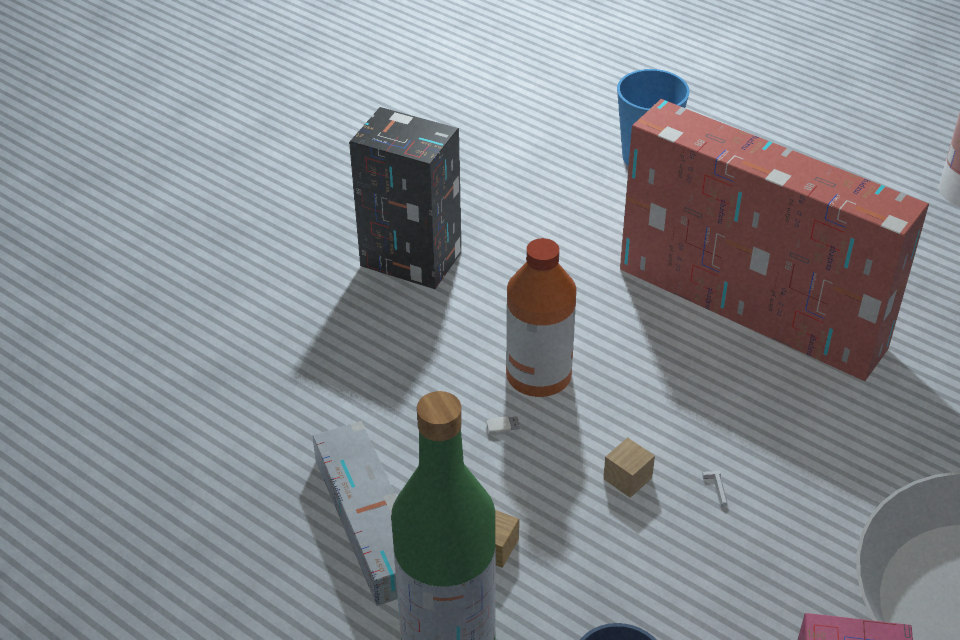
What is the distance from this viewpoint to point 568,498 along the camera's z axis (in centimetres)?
125.7

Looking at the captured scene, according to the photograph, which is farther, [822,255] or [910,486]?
[822,255]

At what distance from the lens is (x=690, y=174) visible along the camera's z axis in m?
1.339

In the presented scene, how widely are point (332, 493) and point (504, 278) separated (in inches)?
13.41

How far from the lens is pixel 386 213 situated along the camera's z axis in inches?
55.65

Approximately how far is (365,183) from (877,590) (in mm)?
622

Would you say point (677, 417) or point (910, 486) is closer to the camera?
point (910, 486)

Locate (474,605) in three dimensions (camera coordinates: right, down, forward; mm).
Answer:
(-4, 213, 1038)

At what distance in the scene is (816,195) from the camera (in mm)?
1268

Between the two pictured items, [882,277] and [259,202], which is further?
[259,202]

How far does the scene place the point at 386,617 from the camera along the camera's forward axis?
1.167m

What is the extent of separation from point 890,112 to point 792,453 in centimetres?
57.5

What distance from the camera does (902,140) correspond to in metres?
1.639

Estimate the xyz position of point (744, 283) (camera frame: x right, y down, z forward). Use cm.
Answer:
(26.2, -3.6, 137.9)

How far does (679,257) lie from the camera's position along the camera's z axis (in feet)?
4.636

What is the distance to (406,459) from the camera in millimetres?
1292

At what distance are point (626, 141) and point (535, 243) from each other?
0.363 metres
